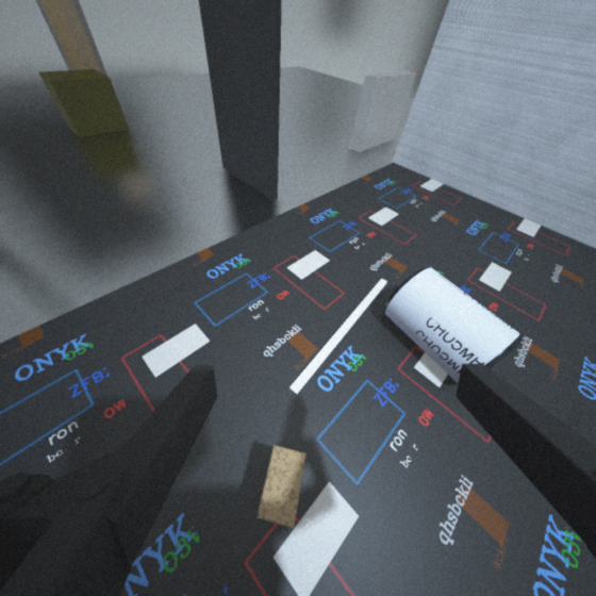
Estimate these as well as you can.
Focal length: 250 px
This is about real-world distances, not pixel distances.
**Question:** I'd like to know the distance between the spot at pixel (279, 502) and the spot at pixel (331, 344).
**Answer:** 16.0 centimeters.

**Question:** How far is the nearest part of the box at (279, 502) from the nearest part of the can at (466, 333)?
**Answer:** 16.5 centimeters.

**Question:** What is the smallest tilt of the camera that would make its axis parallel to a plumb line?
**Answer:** 40°.

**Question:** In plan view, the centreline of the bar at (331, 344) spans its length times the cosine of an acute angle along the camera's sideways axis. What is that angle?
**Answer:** 51°.

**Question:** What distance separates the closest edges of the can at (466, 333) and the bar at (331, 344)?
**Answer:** 2.3 centimeters.

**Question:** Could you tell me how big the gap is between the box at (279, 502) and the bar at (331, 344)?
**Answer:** 5.6 centimeters.

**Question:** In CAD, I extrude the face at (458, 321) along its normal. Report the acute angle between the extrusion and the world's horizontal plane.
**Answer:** 57°.

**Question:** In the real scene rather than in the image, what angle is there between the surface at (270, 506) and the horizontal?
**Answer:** 0°.

